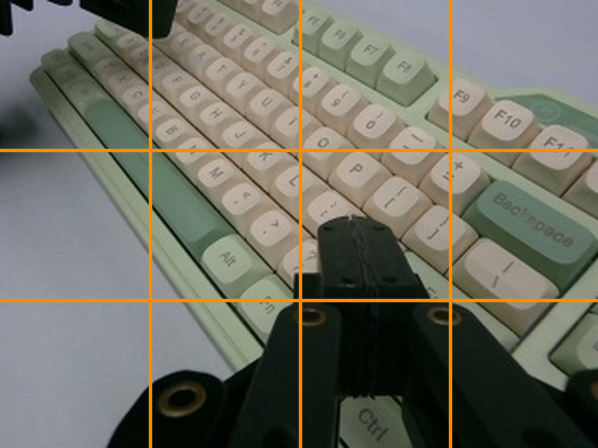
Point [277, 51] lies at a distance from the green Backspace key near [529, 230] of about 5 inches.
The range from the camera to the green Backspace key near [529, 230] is 5 inches.
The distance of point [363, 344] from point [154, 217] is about 5 inches.
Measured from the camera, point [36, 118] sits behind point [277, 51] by 3 inches.
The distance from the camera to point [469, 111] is 6 inches.
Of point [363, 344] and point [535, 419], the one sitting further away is point [363, 344].
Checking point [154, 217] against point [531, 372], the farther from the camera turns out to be point [154, 217].
